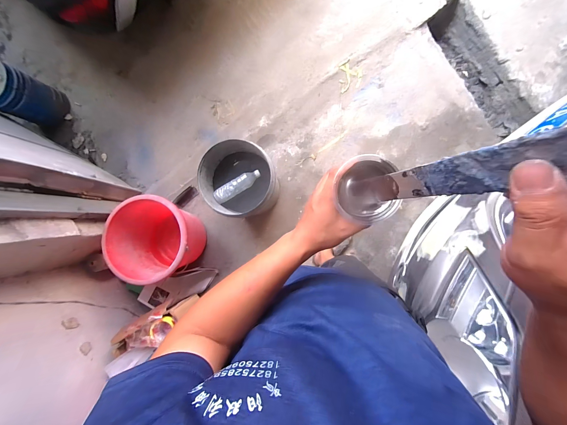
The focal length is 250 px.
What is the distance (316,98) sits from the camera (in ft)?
4.45

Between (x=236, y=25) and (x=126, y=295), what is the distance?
166.9cm

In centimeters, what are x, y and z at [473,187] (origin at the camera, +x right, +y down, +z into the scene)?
(14.0, -1.8, 18.3)

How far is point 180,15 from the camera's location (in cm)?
163.8

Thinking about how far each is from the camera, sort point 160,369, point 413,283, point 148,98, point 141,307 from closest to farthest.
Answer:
1. point 160,369
2. point 413,283
3. point 141,307
4. point 148,98

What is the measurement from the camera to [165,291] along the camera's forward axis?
1.27 metres

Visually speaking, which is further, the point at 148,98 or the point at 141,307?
the point at 148,98

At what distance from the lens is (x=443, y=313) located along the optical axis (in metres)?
0.69

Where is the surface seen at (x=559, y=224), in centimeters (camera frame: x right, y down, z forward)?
(14.9, 0.6, 13.4)

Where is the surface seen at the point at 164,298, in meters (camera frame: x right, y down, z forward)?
(-0.604, 0.438, 1.265)

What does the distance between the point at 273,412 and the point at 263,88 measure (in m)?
1.46

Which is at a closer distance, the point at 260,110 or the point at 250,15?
the point at 260,110

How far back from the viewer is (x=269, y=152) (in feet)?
4.46

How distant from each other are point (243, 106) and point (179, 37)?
0.77m

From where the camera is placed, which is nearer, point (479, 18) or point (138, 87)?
point (479, 18)

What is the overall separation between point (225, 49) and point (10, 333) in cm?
163.9

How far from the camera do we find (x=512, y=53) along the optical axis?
1300 millimetres

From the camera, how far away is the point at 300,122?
4.448ft

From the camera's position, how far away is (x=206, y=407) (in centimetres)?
19.7

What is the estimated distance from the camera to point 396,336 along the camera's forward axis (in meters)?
0.28

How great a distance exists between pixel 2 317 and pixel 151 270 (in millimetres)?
490

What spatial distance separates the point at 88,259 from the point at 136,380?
1.10 metres

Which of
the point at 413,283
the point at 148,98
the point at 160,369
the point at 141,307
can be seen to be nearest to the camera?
the point at 160,369
